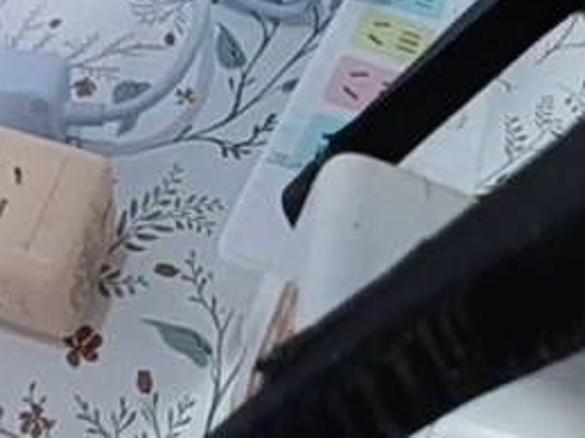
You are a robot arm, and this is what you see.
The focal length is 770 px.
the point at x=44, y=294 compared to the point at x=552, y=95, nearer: The point at x=44, y=294.
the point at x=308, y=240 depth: 10 cm.
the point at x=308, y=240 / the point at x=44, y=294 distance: 19 cm.
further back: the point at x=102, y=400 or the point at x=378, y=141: The point at x=102, y=400.
